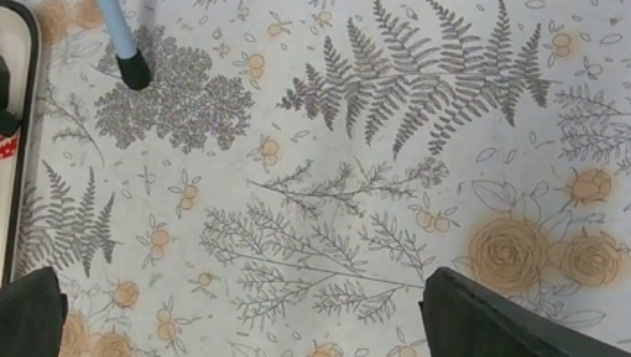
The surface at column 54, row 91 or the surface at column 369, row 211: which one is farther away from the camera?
The surface at column 54, row 91

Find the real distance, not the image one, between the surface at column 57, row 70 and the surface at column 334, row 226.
9.6 inches

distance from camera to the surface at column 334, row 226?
15.1 inches

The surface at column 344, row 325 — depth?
14.5 inches

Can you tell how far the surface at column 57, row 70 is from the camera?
18.0 inches

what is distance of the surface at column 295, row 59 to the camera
16.2 inches

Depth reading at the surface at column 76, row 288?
16.5 inches

